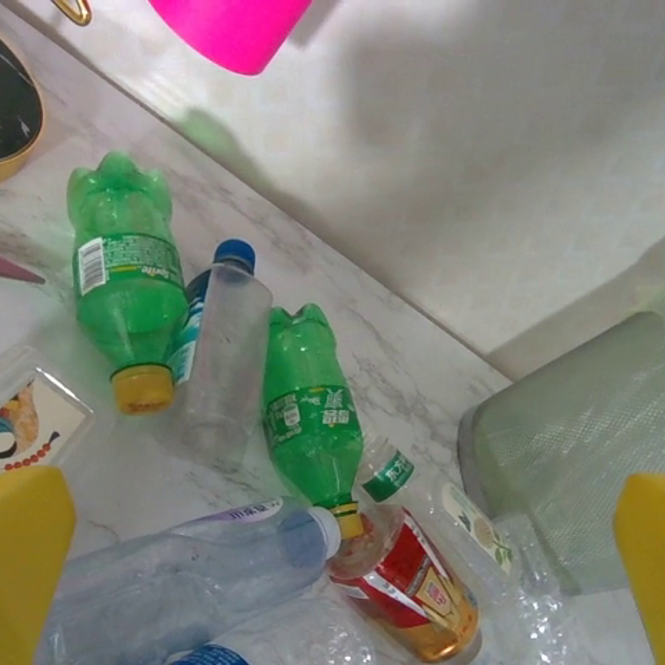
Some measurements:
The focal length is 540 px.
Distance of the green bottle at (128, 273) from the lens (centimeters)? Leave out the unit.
29.0

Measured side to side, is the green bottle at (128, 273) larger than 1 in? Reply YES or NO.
YES

